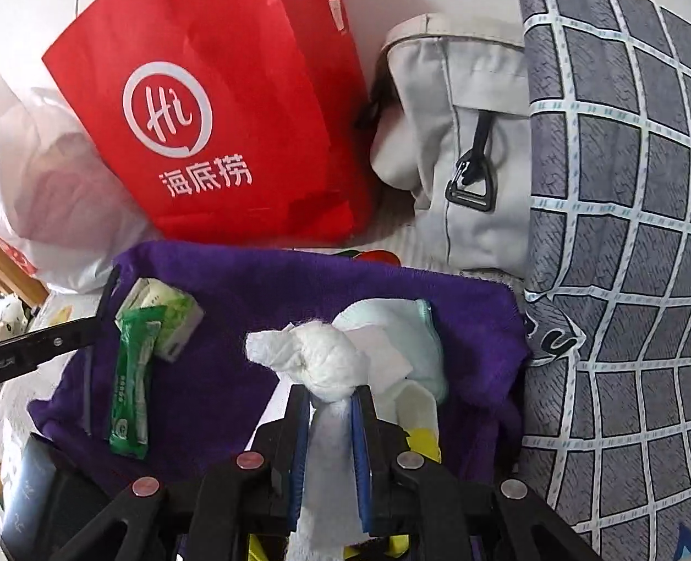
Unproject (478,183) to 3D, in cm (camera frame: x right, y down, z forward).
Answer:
(8.3, -6.2, 19.5)

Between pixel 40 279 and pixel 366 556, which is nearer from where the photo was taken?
pixel 366 556

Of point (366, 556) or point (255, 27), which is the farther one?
point (255, 27)

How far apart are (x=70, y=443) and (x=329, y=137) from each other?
0.301 m

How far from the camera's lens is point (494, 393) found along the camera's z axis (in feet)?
0.485

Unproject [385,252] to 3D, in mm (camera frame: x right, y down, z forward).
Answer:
(33, -23, 279)

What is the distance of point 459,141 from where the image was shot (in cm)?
19.4

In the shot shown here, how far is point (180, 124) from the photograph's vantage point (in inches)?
8.24

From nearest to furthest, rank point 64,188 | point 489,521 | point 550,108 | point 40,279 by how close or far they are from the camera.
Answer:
point 489,521
point 550,108
point 64,188
point 40,279

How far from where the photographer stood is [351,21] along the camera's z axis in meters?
0.228

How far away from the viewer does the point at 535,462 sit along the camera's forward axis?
12.1 cm

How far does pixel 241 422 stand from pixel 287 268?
11.2 centimetres

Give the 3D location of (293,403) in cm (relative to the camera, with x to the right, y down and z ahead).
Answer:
(-1.6, 3.9, 10.0)

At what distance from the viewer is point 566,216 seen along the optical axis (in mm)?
120

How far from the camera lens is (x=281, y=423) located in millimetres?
90

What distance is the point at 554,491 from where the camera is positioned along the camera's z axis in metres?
0.107

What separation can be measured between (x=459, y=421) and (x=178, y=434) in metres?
0.186

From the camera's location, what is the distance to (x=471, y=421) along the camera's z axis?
150 mm

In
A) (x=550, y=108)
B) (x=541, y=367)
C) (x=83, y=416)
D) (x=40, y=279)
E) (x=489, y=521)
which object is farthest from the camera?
(x=40, y=279)

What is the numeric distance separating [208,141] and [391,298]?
172mm

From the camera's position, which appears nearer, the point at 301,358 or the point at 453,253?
the point at 301,358

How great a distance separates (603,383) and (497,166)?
140 mm

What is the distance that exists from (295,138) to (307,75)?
4.6 cm
